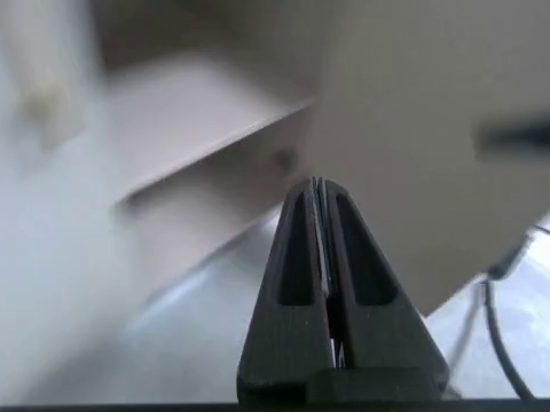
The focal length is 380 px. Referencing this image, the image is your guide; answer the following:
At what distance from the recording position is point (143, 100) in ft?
1.867

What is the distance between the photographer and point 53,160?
336 millimetres

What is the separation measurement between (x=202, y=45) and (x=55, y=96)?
45.7 cm

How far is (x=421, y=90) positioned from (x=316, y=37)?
19.1cm

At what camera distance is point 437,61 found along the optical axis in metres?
0.488

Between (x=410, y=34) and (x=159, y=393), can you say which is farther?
(x=159, y=393)

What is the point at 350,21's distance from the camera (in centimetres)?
54.1

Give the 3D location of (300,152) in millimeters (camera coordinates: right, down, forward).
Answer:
(54, -108, 763)

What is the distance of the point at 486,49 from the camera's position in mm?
442

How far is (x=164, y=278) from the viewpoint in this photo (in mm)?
706

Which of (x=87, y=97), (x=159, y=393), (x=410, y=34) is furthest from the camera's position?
(x=159, y=393)

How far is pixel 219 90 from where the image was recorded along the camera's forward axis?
0.633 metres

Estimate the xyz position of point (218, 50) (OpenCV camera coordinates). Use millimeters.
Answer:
(-104, -288, 702)

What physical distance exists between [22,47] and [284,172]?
60.5cm

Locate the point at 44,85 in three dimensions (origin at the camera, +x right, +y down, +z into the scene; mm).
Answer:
(-171, -90, 284)

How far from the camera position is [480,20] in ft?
1.410

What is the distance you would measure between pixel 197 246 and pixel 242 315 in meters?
0.182

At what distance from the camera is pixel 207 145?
0.547 metres

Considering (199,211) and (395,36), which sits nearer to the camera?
(395,36)

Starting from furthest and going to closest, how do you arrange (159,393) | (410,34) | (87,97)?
(159,393)
(410,34)
(87,97)

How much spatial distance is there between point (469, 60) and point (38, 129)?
47.6cm

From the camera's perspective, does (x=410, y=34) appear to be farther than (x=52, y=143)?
Yes

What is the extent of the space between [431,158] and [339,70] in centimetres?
20.2
